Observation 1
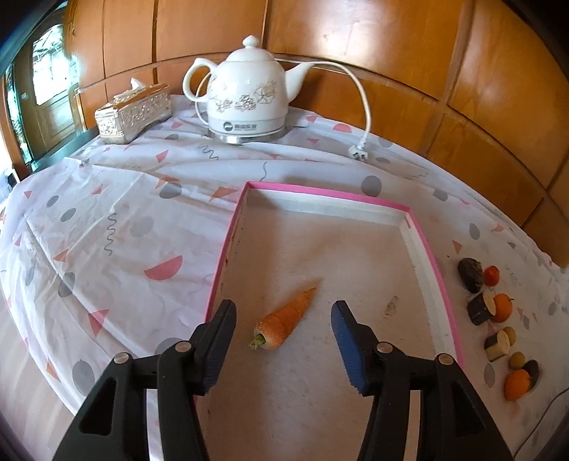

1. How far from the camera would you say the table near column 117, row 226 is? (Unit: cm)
19.8 cm.
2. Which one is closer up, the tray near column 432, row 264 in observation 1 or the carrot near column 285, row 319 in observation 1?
The carrot.
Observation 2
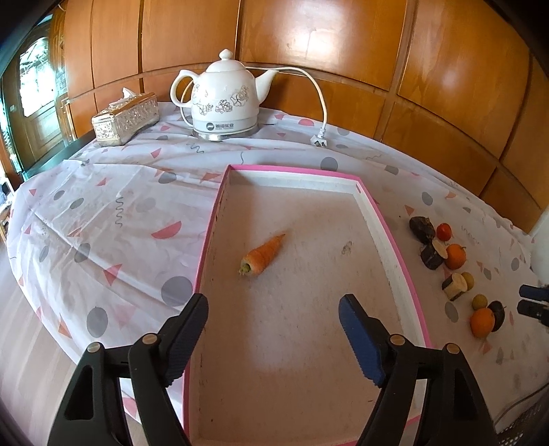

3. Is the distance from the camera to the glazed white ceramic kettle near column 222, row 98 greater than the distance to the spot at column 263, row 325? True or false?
True.
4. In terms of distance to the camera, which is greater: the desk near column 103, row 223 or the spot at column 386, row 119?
The spot at column 386, row 119.
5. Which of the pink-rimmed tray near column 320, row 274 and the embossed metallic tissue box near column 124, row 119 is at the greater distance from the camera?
The embossed metallic tissue box.
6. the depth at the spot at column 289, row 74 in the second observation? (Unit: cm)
38.8 cm.
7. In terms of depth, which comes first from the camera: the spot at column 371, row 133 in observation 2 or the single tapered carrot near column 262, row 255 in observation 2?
The single tapered carrot near column 262, row 255 in observation 2.
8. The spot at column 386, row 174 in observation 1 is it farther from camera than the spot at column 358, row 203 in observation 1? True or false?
True.
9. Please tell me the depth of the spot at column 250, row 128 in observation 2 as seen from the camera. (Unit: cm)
41.0 cm.
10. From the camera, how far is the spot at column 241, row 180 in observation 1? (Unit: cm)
26.3 cm.
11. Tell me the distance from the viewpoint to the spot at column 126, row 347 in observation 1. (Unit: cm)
12.1 cm.
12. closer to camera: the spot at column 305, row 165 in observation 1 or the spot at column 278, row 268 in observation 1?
The spot at column 278, row 268 in observation 1.
